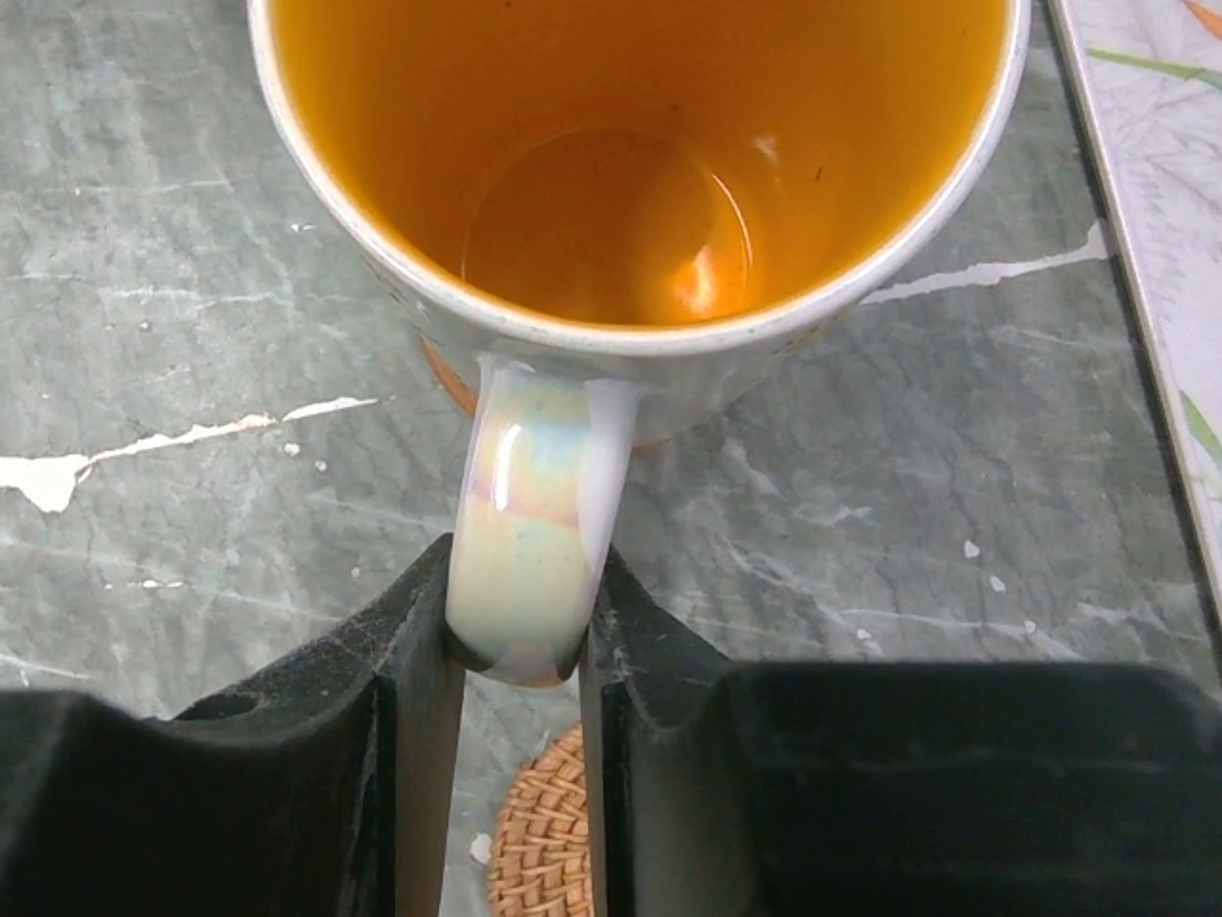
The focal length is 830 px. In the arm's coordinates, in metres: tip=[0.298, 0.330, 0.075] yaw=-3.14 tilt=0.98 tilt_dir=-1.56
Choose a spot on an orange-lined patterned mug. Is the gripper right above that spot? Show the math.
Orange-lined patterned mug: at (631, 172)
Going straight down, the gripper lands at: (525, 558)
Gap right in the image ≈ 0.021 m
Gap up in the image ≈ 0.082 m
Image right, in the arm's axes = (cos(yaw), sin(yaw)) = (cos(-3.14), sin(-3.14)) = (-1.000, -0.002)
Image up, in the arm's axes = (-sin(yaw), cos(yaw)) = (0.002, -1.000)
Move = gap right × image right + gap up × image up = 0.021 × (-1.000, -0.002) + 0.082 × (0.002, -1.000) = (-0.021, -0.082) m
New position = tip + move = (0.298, 0.330) + (-0.021, -0.082) = (0.277, 0.248) m
Distance to move = √((-0.021)² + (-0.082)²) = 0.085 m
Lined up (within 0.02 m)? 0.085 ≥ 0.02, so no
